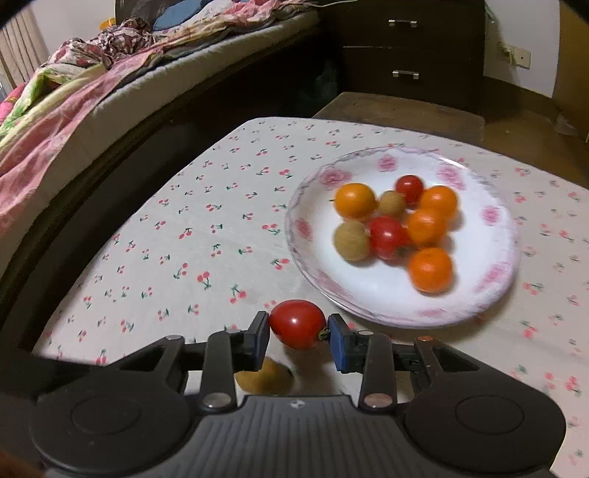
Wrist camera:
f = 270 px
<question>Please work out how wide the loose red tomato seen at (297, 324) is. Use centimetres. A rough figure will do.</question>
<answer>3</answer>
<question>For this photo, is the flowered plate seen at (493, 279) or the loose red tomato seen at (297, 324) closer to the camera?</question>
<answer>loose red tomato</answer>
